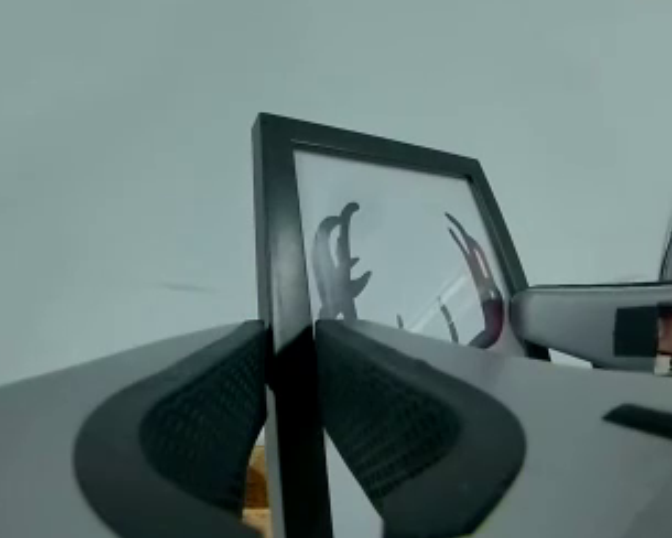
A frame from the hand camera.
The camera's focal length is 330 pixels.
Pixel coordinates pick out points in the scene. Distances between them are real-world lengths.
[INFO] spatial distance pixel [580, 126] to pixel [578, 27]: 22.4 cm
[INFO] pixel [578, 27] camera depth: 51.1 cm
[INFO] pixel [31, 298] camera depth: 37.7 cm
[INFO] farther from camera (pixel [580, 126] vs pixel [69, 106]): pixel [580, 126]
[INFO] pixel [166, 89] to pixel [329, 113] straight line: 23.1 cm
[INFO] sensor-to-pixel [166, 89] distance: 35.9 cm
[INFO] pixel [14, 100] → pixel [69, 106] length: 9.9 cm
